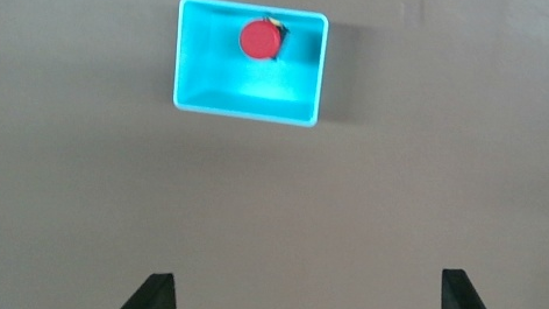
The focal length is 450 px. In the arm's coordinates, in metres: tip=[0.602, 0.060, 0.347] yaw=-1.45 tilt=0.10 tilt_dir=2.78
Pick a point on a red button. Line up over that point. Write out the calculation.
Red button: pixel (259, 35)
Going straight down, the gripper lands at: (345, 109)
Offset right in the picture ≈ -0.075 m
Offset up in the picture ≈ 0.087 m
Picture right, in the arm's axes = (cos(yaw), sin(yaw)) = (cos(-1.45), sin(-1.45)) = (0.121, -0.993)
Picture up, in the arm's axes = (-sin(yaw), cos(yaw)) = (0.993, 0.121)
Move = offset right × picture right + offset up × picture up = -0.075 × (0.121, -0.993) + 0.087 × (0.993, 0.121) = (0.077, 0.085) m
Goal = tip + move = (0.602, 0.060) + (0.077, 0.085) = (0.679, 0.145) m
Length of the move = √(0.077² + 0.085²) = 0.115 m
Lined up to begin with (within 0.02 m)? 0.115 ≥ 0.02, so no
